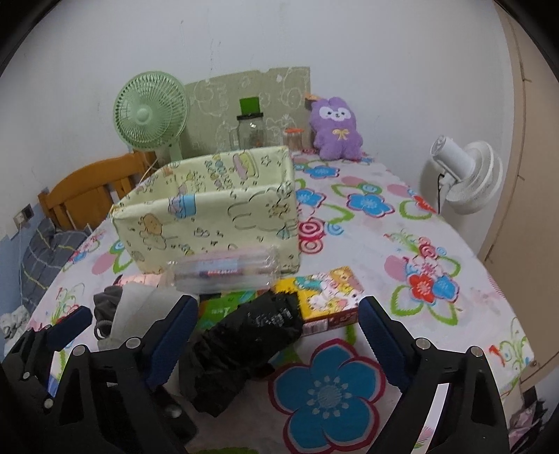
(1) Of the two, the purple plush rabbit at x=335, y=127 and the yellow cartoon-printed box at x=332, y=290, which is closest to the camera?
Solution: The yellow cartoon-printed box.
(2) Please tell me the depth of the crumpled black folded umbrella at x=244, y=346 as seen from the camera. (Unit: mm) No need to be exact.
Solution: 120 millimetres.
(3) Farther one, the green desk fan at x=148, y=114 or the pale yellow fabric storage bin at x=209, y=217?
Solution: The green desk fan.
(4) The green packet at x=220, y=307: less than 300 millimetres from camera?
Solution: Yep.
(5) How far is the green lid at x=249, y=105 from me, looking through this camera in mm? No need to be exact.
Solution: 466 millimetres.
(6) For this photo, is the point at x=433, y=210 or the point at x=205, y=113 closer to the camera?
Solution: The point at x=433, y=210.
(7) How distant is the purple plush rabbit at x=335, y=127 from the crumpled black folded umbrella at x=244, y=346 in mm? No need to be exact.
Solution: 551 millimetres.
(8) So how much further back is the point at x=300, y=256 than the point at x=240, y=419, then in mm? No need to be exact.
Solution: 134 millimetres.
